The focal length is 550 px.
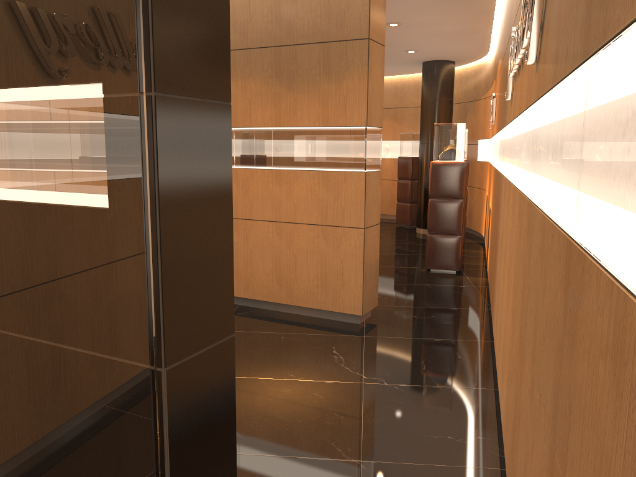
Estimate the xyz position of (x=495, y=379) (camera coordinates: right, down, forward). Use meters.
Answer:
(1.30, 1.03, 4.03)

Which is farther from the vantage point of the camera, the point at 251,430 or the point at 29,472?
the point at 251,430

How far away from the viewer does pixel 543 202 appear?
6.14 feet

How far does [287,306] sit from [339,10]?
285 centimetres

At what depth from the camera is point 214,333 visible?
2029mm

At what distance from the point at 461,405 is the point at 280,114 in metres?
3.11

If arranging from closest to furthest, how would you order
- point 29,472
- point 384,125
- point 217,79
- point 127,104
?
point 29,472 < point 127,104 < point 217,79 < point 384,125

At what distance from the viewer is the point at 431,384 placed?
3930mm

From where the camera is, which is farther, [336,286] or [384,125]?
[384,125]

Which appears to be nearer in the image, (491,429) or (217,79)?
(217,79)

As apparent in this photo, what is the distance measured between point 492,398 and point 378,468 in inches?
47.3

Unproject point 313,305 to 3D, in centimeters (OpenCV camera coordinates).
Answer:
(-5, 65, 540)

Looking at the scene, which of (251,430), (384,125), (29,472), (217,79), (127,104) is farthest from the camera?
(384,125)

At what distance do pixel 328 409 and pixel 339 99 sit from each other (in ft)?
9.07

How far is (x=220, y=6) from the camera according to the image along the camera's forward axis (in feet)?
6.26

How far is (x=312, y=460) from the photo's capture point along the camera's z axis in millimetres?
2955

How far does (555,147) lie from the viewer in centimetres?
165

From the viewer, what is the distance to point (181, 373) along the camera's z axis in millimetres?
1875

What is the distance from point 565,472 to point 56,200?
1321 mm

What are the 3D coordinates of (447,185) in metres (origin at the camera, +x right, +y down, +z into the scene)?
(1.72, -0.70, 7.31)

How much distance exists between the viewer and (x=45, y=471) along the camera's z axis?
134 cm

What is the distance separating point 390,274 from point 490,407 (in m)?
3.81

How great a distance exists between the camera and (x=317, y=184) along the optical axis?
5.19m
